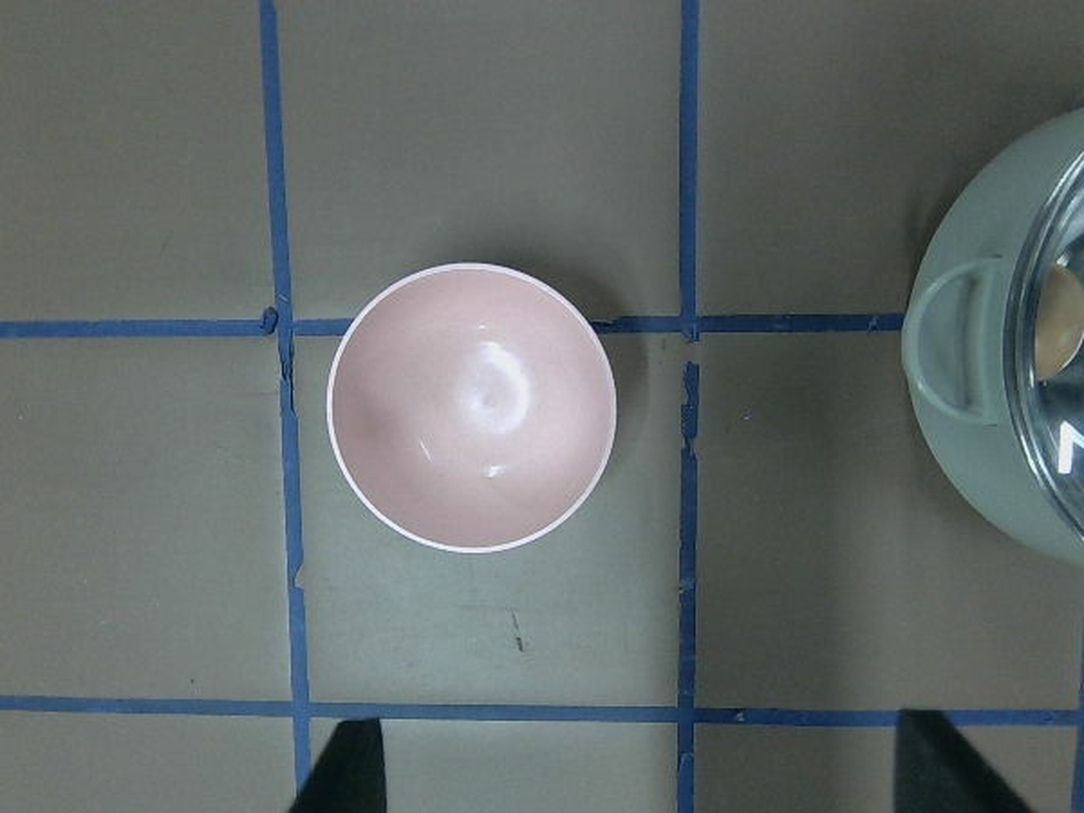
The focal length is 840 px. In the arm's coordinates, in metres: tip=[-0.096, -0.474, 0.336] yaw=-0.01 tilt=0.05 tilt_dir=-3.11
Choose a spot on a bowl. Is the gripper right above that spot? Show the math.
Bowl: pixel (474, 389)
Going straight down, the gripper lands at: (619, 471)
Offset right in the picture ≈ -0.085 m
Offset up in the picture ≈ 0.050 m
Picture right, in the arm's axes = (cos(yaw), sin(yaw)) = (cos(-0.01), sin(-0.01)) = (1.000, -0.010)
Picture up, in the arm's axes = (-sin(yaw), cos(yaw)) = (0.010, 1.000)
Move = offset right · picture right + offset up · picture up = -0.085 · (1.000, -0.010) + 0.050 · (0.010, 1.000) = (-0.085, 0.051) m
New position = tip + move = (-0.096, -0.474) + (-0.085, 0.051) = (-0.181, -0.423) m
Length of the move = √((-0.085)² + 0.051²) = 0.099 m
Lined up (within 0.02 m)? 0.099 ≥ 0.02, so no
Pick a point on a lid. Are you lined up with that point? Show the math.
Lid: pixel (1075, 302)
Going straight down, the gripper lands at: (619, 471)
Offset right in the picture ≈ 0.222 m
Offset up in the picture ≈ 0.093 m
Picture right, in the arm's axes = (cos(yaw), sin(yaw)) = (cos(-0.01), sin(-0.01)) = (1.000, -0.010)
Picture up, in the arm's axes = (-sin(yaw), cos(yaw)) = (0.010, 1.000)
Move = offset right · picture right + offset up · picture up = 0.222 · (1.000, -0.010) + 0.093 · (0.010, 1.000) = (0.223, 0.091) m
New position = tip + move = (-0.096, -0.474) + (0.223, 0.091) = (0.127, -0.383) m
Length of the move = √(0.223² + 0.091²) = 0.241 m
Lined up (within 0.02 m)? 0.241 ≥ 0.02, so no
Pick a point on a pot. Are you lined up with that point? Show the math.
Pot: pixel (1023, 320)
Going straight down, the gripper lands at: (619, 471)
Offset right in the picture ≈ 0.169 m
Offset up in the picture ≈ 0.084 m
Picture right, in the arm's axes = (cos(yaw), sin(yaw)) = (cos(-0.01), sin(-0.01)) = (1.000, -0.010)
Picture up, in the arm's axes = (-sin(yaw), cos(yaw)) = (0.010, 1.000)
Move = offset right · picture right + offset up · picture up = 0.169 · (1.000, -0.010) + 0.084 · (0.010, 1.000) = (0.170, 0.082) m
New position = tip + move = (-0.096, -0.474) + (0.170, 0.082) = (0.074, -0.392) m
Length of the move = √(0.170² + 0.082²) = 0.189 m
Lined up (within 0.02 m)? 0.189 ≥ 0.02, so no
